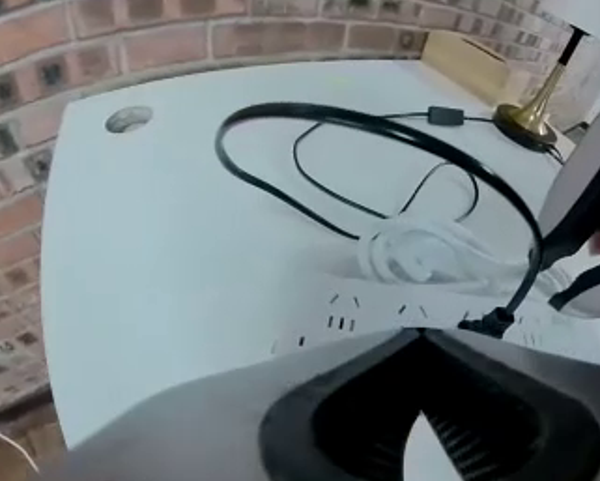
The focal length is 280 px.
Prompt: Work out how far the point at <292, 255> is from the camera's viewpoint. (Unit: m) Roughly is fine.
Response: Somewhere near 0.23 meters.

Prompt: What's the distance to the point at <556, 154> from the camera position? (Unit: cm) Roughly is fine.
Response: That's 33 centimeters.

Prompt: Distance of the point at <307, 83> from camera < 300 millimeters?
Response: nope

